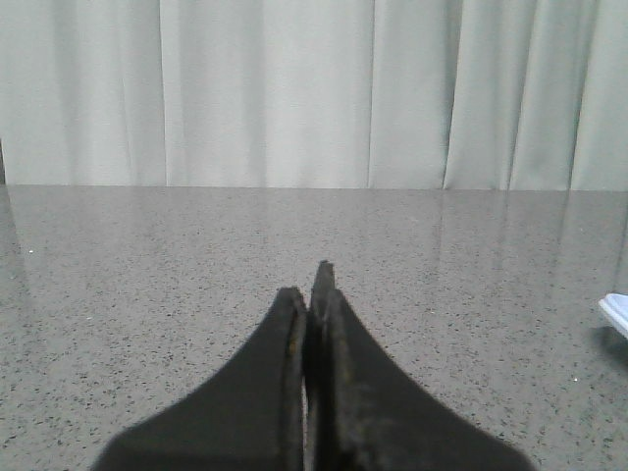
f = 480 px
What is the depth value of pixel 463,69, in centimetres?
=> About 68.3 centimetres
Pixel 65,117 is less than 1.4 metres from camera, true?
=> Yes
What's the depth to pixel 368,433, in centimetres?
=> About 6.3 centimetres
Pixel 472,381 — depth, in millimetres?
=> About 285 millimetres
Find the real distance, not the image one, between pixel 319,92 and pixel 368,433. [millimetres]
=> About 673 millimetres
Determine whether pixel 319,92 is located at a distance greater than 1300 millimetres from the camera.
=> No
